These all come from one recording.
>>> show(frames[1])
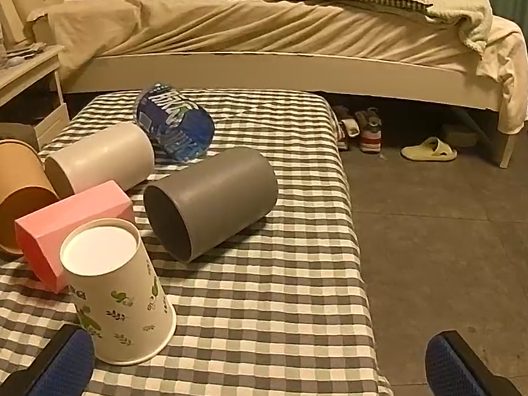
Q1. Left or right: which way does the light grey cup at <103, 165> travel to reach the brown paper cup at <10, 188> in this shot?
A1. Left.

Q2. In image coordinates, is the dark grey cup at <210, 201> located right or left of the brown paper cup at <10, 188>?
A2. Right.

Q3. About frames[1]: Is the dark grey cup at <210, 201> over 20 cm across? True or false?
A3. False.

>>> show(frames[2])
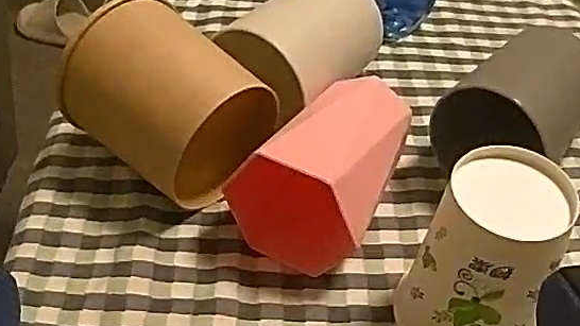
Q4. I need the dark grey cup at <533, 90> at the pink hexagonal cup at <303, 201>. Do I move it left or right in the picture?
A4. Left.

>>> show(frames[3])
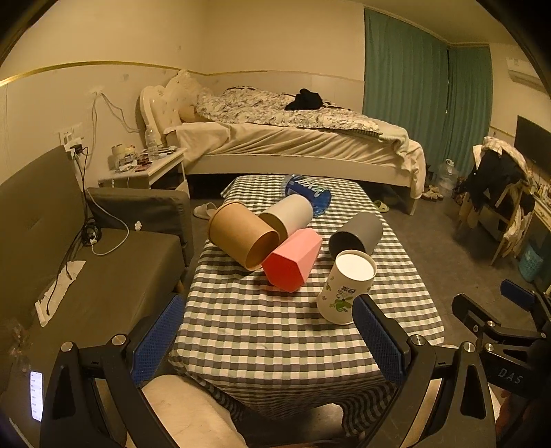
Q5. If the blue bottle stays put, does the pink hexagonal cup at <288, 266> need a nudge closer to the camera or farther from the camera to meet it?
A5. Farther.

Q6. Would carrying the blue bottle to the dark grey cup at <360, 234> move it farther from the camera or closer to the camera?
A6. Closer.

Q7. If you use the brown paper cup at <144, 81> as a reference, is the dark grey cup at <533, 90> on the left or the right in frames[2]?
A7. Right.

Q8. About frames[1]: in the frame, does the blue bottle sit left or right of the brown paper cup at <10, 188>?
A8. Right.

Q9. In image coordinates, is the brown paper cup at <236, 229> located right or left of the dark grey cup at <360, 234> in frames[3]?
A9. Left.

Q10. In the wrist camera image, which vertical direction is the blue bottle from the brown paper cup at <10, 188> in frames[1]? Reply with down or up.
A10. Up.

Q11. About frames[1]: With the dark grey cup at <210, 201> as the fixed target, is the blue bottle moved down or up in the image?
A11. Down.

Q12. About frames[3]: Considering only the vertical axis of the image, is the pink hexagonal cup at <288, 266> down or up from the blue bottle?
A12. Down.

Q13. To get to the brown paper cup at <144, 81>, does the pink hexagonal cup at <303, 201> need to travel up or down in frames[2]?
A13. Up.

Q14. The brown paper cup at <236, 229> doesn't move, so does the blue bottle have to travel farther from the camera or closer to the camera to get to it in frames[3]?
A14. Closer.

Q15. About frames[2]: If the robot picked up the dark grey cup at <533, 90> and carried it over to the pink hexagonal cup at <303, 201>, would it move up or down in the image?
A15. Down.

